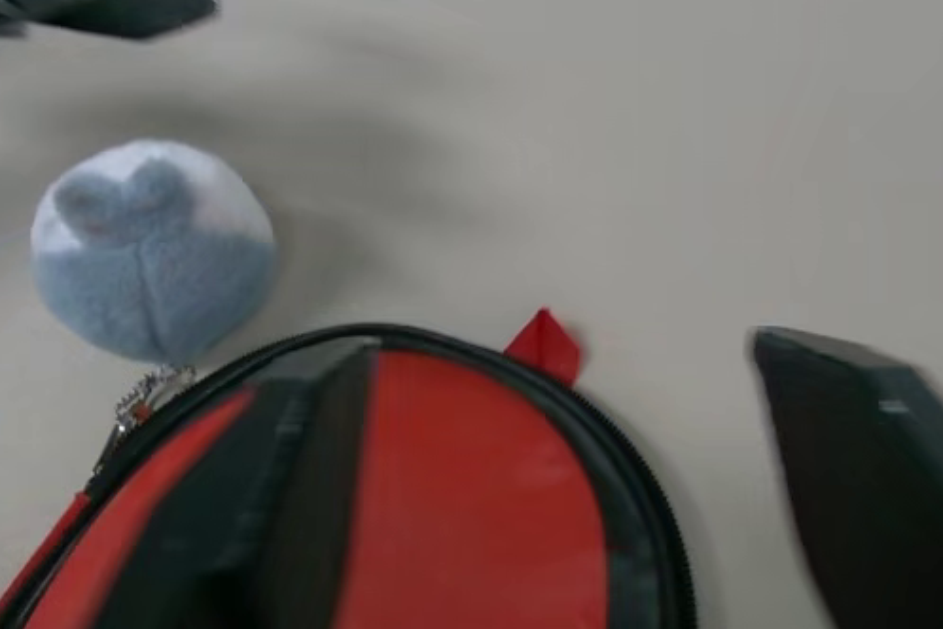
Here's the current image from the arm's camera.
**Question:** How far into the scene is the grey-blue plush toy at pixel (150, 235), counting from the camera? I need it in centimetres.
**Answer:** Maybe 22.7 centimetres.

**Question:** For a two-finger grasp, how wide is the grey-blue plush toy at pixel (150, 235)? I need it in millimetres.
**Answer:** I'd estimate 72 millimetres.

